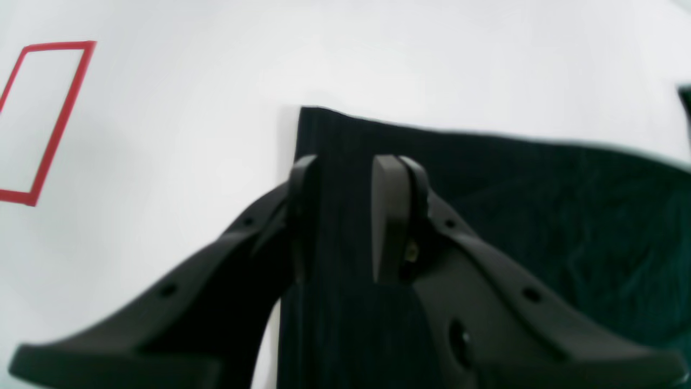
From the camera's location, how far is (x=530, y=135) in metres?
0.285

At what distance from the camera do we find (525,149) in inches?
11.15

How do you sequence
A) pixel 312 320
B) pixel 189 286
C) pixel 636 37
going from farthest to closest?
pixel 636 37, pixel 312 320, pixel 189 286

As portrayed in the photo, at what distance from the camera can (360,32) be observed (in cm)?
29.9

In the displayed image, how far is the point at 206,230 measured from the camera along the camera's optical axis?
235mm

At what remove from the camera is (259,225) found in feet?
0.276

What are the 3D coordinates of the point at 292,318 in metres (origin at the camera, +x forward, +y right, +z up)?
(0.227, -0.045, -0.094)

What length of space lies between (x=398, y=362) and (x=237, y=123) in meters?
0.241

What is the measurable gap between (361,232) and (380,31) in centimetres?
20.9

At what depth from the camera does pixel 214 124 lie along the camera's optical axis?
0.853ft

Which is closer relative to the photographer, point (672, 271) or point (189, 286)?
point (189, 286)

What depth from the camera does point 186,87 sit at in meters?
0.268

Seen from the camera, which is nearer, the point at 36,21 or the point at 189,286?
the point at 189,286

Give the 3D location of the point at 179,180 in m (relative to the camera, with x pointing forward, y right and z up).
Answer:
(0.244, -0.143, 0.014)

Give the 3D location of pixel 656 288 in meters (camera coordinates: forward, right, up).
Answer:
(0.260, 0.276, -0.083)

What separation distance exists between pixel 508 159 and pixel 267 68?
0.805 feet

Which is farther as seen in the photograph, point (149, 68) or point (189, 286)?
point (149, 68)

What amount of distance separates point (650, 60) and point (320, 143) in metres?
0.386

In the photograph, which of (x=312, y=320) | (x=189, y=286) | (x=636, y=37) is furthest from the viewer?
(x=636, y=37)

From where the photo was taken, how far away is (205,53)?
280 millimetres

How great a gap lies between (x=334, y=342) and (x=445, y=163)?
182mm

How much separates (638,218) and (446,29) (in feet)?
0.872

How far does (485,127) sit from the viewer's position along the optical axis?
0.284 metres
